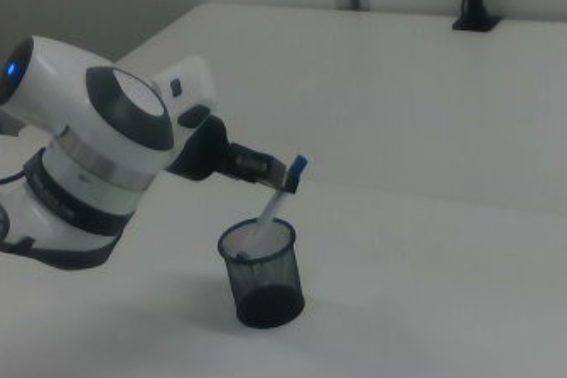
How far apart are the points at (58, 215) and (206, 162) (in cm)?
20.3
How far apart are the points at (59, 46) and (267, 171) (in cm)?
25.2
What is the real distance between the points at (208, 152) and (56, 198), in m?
0.202
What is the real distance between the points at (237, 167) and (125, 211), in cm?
18.3
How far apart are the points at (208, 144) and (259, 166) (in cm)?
5.9
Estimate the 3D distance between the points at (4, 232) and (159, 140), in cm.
15.6
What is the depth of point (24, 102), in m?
0.917
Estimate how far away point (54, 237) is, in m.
0.905
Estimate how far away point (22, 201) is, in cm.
90.9
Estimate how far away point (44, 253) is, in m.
0.908
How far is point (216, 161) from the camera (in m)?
1.068
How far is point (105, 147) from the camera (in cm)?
88.5
